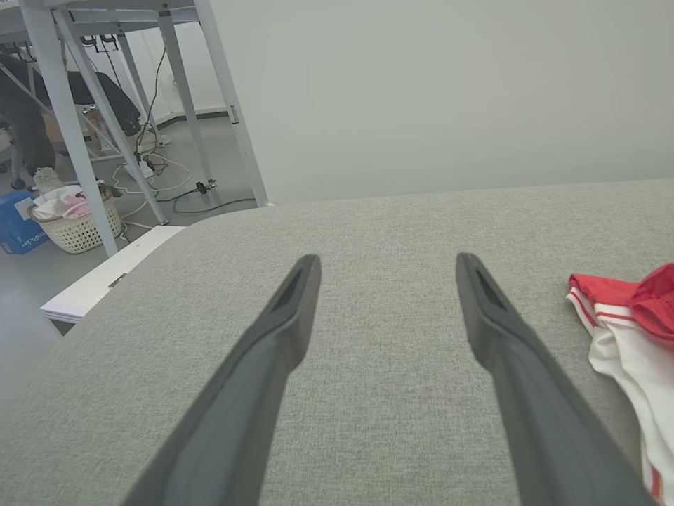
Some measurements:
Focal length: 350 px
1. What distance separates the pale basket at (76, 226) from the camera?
Around 1.27 m.
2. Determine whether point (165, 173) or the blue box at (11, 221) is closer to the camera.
The blue box at (11, 221).
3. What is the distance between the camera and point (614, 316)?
Around 0.20 m.
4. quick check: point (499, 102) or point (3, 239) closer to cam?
Point (499, 102).
